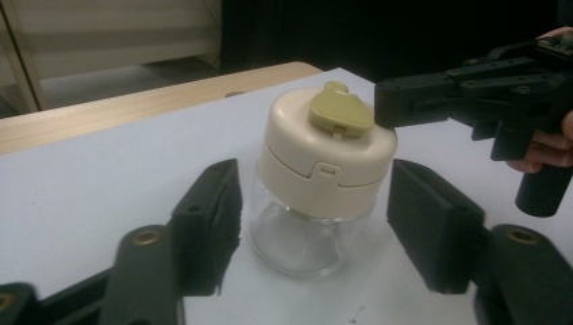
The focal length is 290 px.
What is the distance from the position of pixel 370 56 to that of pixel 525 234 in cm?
83.8

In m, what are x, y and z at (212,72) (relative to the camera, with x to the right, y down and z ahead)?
(-0.515, -0.629, 2.043)

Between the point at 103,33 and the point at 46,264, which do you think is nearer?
the point at 46,264

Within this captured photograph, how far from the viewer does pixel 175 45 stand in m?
1.577

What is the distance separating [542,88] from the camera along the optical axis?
13.7cm

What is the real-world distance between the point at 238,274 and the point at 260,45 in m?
1.232

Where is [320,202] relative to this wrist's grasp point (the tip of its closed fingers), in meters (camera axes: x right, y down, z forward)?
(0.009, 0.014, 0.048)

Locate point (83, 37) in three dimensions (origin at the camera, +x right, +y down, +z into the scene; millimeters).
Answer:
(-852, -525, 1217)

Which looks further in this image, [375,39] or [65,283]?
[375,39]

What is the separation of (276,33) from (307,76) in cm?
73.7

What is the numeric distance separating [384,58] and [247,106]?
53.8 cm

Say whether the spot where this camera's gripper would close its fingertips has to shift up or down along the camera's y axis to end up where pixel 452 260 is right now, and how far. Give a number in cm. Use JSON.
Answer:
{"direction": "down", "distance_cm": 1.7}

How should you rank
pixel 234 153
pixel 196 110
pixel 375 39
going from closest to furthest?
1. pixel 234 153
2. pixel 196 110
3. pixel 375 39

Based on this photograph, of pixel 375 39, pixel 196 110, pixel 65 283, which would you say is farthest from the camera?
pixel 375 39

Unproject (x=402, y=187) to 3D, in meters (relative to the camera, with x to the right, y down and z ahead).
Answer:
(0.036, 0.008, 0.092)

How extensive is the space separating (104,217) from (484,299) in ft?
0.801

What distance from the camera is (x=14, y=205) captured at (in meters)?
0.219

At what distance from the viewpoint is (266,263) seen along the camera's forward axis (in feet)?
0.717

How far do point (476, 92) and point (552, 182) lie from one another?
9.4 cm

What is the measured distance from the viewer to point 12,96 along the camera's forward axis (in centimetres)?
115.6

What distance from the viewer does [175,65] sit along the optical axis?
2.010 m

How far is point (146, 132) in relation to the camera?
31.7cm

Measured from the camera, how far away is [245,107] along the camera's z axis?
403mm

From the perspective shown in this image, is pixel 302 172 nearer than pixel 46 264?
Yes

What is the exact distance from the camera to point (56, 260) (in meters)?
0.192

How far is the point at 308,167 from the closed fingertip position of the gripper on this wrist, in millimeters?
40

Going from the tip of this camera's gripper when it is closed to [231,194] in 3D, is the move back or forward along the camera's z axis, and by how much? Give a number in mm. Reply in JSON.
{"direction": "back", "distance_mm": 25}
